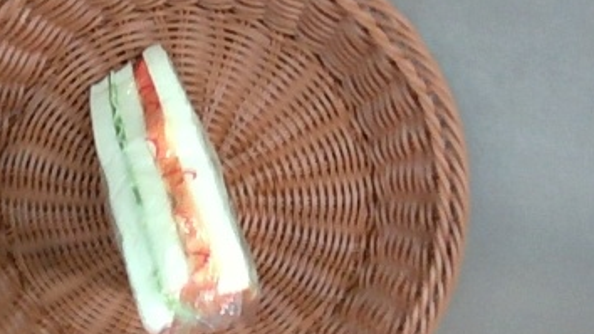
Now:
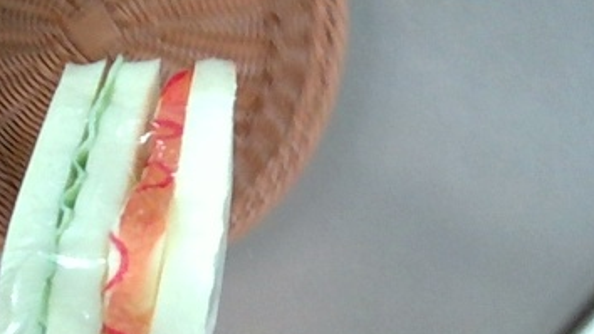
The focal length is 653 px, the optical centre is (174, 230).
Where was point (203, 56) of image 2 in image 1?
[299, 196]
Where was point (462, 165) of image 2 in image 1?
out of view
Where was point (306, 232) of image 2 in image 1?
out of view
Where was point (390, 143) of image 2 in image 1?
[512, 227]
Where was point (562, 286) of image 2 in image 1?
out of view
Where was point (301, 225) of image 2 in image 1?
out of view
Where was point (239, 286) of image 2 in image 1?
out of view
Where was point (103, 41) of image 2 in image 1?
hidden
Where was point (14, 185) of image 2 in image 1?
out of view
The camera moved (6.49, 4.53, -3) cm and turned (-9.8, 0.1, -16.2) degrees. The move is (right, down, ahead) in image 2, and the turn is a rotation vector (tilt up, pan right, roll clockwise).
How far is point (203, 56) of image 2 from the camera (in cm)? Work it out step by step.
In image 1: (299, 196)
Lens distortion: small
Without the rotation = (299, 196) rotated by (9.8, -0.1, 16.2) degrees = (321, 121)
Shift in x = 321 − 203 = 118 px
Pixels from centre = 321 − 174 = 147 px
Depth = (focal length × move right − pixels from centre × move ahead) ÷ shift = (653 × 6.49 − 147 × (-3)) ÷ 118 = (4237.97 − (-441)) ÷ 118 = 4678.97 ÷ 118 = 39.7 cm
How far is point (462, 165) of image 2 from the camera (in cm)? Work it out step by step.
In image 1: out of view, so can't triangulate
Depth ≈ 41.6 cm
